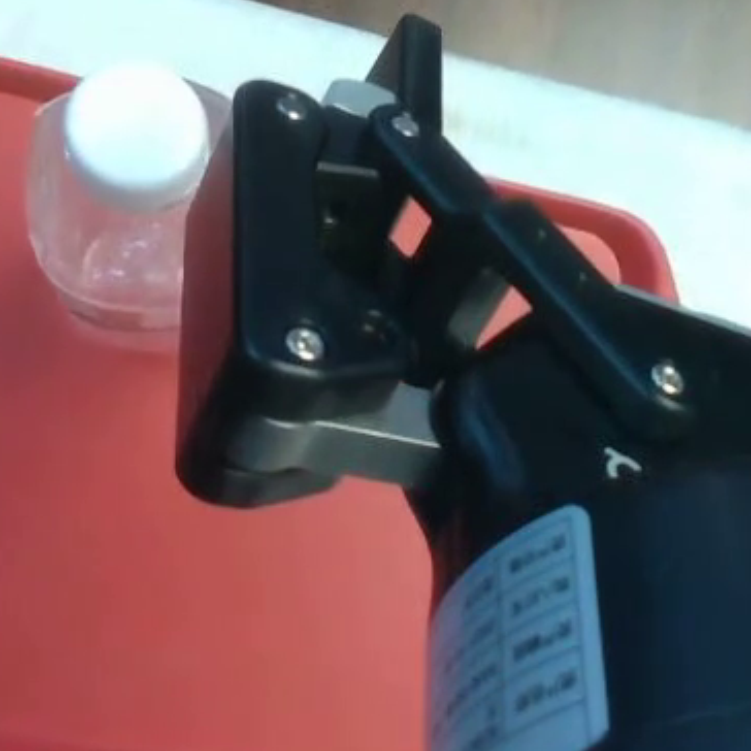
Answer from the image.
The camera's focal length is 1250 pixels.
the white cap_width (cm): 3.2
